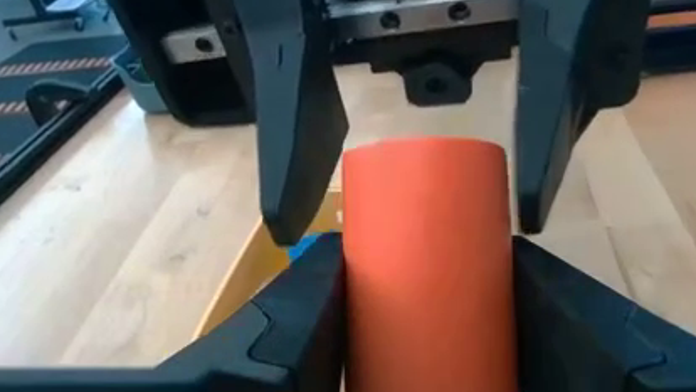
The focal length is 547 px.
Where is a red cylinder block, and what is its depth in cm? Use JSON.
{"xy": [427, 287], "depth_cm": 8.1}
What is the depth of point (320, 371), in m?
0.073
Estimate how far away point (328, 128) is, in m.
0.145
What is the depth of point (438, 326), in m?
0.079
